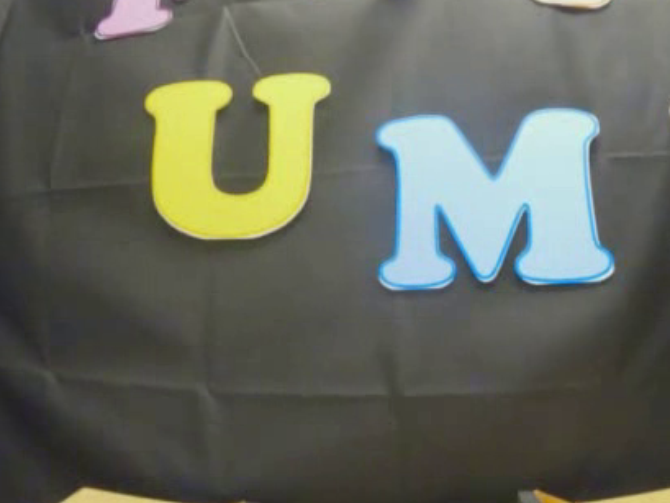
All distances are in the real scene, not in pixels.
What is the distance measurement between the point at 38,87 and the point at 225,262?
69.9cm

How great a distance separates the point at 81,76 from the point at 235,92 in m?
0.40

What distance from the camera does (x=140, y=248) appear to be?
97.4 cm

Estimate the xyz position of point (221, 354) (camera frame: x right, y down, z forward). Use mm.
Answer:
(-211, 213, 935)

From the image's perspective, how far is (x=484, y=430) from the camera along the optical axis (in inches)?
33.81

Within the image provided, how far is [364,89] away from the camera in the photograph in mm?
956

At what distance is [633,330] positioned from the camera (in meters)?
0.84

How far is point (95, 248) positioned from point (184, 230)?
20.1 centimetres

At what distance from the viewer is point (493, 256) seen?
2.930 feet

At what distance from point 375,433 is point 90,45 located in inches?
44.72

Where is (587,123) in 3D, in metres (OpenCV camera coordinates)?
(0.472, -0.281, 0.887)

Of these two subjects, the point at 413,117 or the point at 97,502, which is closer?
the point at 97,502

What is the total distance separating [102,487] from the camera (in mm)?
939

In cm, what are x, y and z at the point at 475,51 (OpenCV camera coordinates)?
(26.7, -44.9, 93.6)

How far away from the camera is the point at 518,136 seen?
2.960ft

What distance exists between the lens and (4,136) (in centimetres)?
104.7

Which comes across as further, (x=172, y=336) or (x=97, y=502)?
(x=172, y=336)

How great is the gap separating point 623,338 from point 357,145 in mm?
635

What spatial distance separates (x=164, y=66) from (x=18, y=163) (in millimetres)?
418

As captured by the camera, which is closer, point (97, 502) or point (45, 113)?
point (97, 502)

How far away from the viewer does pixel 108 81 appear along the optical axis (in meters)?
1.03
